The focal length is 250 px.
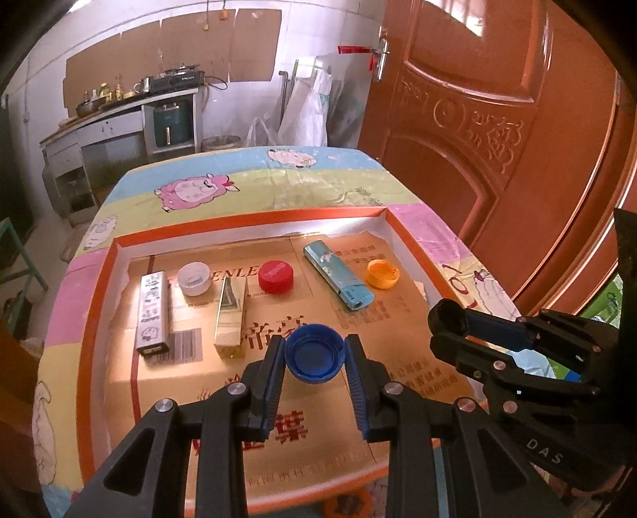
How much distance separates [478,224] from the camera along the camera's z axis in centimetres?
50.9

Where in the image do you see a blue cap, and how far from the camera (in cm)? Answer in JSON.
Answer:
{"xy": [313, 352], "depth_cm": 12.2}

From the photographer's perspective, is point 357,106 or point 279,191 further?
point 357,106

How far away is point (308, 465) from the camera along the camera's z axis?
11.7cm

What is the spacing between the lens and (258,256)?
0.228 meters

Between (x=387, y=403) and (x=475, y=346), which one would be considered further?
(x=475, y=346)

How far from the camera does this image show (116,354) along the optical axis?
13.5 cm

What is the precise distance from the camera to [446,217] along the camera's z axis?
1.988 ft

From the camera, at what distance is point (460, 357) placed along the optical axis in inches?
4.42

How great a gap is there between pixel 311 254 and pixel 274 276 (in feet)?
0.151

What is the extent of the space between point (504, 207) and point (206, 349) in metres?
0.616

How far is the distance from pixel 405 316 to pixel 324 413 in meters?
0.107

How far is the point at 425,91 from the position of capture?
517 mm

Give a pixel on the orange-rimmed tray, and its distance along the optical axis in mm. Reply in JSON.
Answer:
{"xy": [254, 219], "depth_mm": 226}

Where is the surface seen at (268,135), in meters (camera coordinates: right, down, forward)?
(-0.238, -0.714, 1.056)

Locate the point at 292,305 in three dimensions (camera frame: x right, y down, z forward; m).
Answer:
(-0.019, 0.021, 0.192)

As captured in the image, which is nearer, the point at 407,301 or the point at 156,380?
the point at 156,380

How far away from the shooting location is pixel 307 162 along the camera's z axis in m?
0.414

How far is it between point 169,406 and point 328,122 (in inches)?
64.34

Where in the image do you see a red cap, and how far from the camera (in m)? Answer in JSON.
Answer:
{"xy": [276, 275], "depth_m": 0.198}
